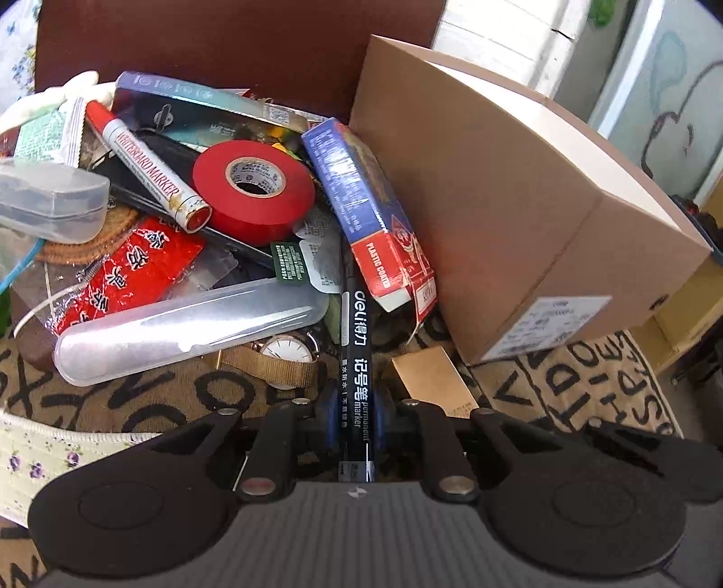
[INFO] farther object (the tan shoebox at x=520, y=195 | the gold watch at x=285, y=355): gold watch
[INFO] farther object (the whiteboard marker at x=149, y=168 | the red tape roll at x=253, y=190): red tape roll
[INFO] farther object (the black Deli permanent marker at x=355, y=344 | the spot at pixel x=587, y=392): spot at pixel x=587, y=392
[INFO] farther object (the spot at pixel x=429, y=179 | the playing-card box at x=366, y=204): spot at pixel x=429, y=179
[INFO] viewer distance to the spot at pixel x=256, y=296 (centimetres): 16
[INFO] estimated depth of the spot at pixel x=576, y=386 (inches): 8
